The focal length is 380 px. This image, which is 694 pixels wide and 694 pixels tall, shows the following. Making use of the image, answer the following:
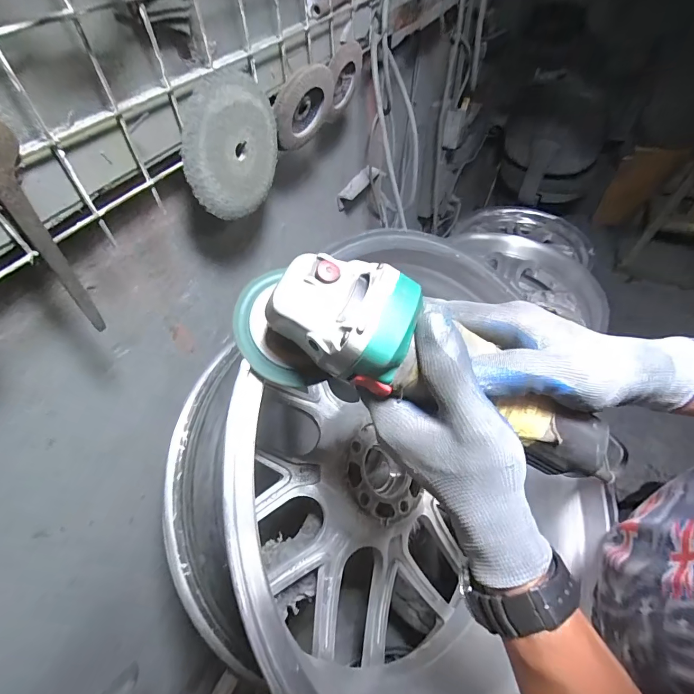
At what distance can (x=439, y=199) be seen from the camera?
1.36m

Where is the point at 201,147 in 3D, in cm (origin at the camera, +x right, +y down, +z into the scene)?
(-12.9, -17.8, 33.8)

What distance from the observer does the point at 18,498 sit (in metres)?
0.36

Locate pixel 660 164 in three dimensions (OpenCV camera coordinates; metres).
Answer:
(1.247, -0.725, 1.507)

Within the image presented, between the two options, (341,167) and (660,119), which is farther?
(660,119)

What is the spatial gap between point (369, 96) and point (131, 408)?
1.948ft

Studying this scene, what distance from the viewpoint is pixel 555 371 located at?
21.4cm

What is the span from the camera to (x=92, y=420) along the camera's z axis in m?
0.41

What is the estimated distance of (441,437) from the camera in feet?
0.73

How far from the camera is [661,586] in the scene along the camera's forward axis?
24.7 cm

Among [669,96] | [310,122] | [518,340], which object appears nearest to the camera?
[518,340]

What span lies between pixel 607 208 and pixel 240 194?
6.259ft

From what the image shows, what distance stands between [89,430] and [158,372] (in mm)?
99

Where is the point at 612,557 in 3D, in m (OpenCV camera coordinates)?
(0.230, 0.182, 0.328)

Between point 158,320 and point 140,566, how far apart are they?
0.39 metres

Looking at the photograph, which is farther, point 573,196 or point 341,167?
point 573,196

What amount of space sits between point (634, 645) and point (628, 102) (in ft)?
5.41

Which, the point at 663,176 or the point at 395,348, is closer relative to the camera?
the point at 395,348

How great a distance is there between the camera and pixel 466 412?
208 mm

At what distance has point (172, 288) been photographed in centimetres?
44.1

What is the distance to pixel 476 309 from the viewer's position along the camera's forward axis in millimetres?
259

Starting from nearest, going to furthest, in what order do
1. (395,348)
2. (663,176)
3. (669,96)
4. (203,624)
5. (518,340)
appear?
1. (395,348)
2. (518,340)
3. (203,624)
4. (669,96)
5. (663,176)

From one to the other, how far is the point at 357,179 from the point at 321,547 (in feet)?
1.98
